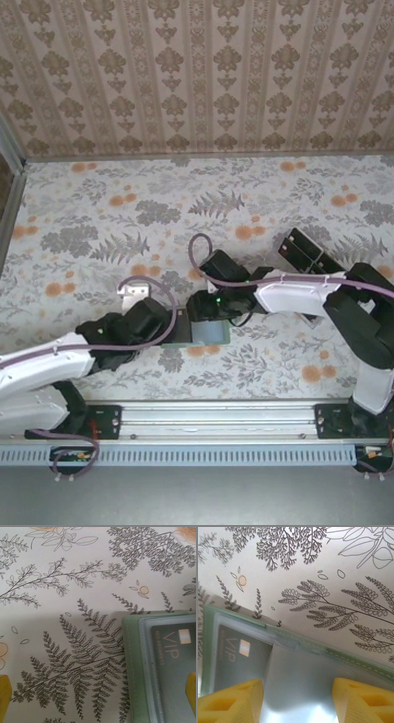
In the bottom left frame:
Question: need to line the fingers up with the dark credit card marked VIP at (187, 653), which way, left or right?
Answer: right

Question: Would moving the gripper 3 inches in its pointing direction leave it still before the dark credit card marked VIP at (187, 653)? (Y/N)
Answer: N

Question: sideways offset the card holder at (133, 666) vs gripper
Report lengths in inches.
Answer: right: 1.0

